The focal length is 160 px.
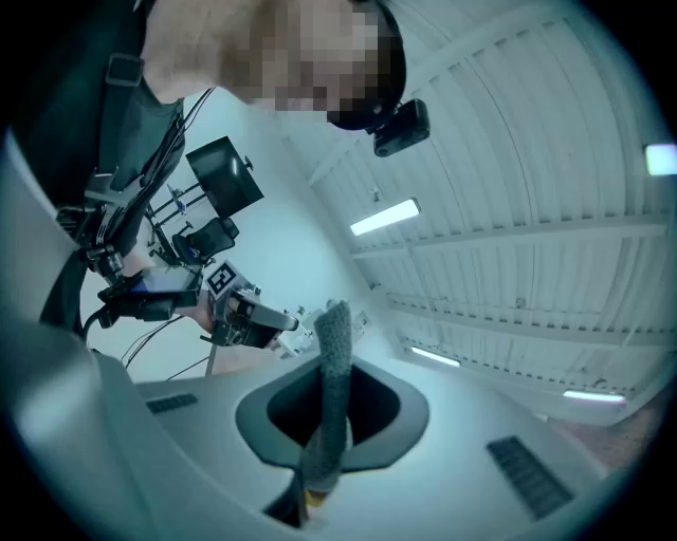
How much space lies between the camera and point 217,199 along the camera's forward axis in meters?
1.862

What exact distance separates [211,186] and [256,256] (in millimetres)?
1278

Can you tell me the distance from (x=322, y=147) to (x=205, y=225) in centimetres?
217.4

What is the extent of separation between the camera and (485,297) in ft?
5.703

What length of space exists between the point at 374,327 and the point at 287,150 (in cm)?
428.3

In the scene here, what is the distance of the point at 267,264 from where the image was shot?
252.0 centimetres

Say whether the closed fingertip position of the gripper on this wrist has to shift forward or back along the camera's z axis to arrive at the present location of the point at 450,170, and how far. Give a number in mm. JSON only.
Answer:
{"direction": "forward", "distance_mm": 1222}

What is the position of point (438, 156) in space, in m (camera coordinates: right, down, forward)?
(1.058, -1.191, 1.311)

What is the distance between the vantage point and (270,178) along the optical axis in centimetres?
252.7

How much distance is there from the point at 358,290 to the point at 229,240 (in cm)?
260.0

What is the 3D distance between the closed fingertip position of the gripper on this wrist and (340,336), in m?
0.025

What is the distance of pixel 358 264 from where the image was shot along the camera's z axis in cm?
343.8

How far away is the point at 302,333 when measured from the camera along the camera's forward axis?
5.624 feet

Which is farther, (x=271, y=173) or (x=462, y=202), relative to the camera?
(x=271, y=173)

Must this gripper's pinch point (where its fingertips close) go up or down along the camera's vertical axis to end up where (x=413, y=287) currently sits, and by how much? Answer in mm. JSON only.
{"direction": "down", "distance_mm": 289}

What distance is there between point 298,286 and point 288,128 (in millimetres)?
3005

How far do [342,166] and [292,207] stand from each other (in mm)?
1137

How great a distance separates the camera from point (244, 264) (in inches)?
92.19

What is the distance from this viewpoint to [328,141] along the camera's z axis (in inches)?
80.94

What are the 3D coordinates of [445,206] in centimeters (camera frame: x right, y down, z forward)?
(126.0, -73.8, 158.8)

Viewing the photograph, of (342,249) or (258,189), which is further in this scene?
(342,249)

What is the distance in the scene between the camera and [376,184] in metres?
2.067

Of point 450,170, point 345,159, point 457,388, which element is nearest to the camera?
point 450,170

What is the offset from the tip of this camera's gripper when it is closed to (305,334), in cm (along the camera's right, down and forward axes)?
(-36.4, 67.9, 159.6)

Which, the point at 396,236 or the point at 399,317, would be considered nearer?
the point at 396,236

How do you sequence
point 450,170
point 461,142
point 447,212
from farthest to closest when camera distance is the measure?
point 447,212, point 450,170, point 461,142

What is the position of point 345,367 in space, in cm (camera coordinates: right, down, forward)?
(0.4, 5.5, 8.2)
